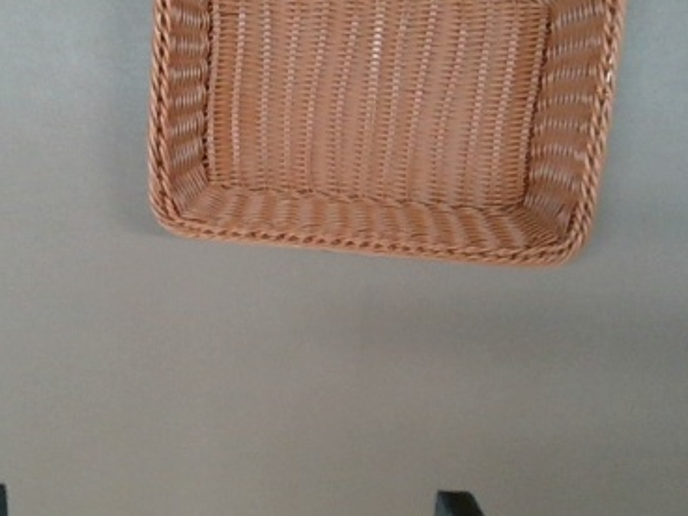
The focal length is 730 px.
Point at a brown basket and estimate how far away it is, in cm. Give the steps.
Position in the image: (380, 85)
Edge pixels: (154, 66), (611, 105)
Size in the image = sqrt((611 - 154)**2 + (105 - 66)**2) = 459 px
Actual size ~ 34.3 cm
Depth = focal length * actual size / size in the image = 730 * 34.3 / 459 = 54.6 cm
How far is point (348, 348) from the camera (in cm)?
65.0
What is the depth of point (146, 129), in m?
0.62
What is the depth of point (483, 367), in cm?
64.9
